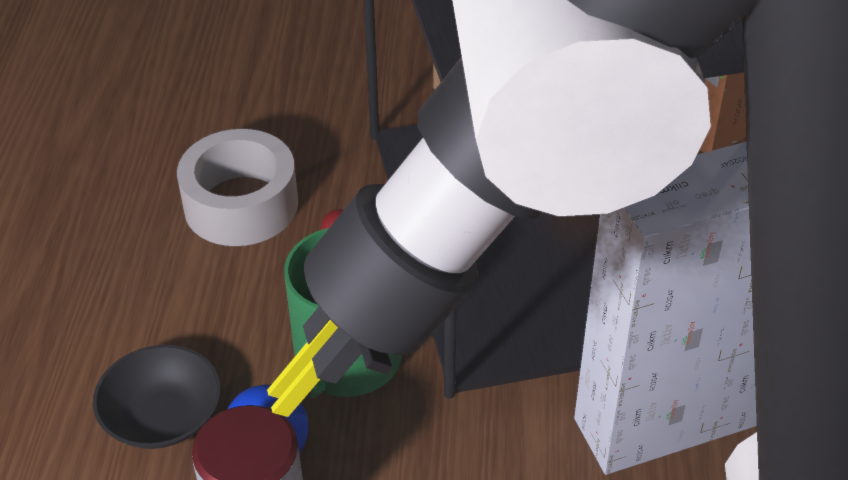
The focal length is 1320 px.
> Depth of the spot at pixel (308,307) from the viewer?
1.015 m.
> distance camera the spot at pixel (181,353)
1.086 m.
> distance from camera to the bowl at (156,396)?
1.083 m.
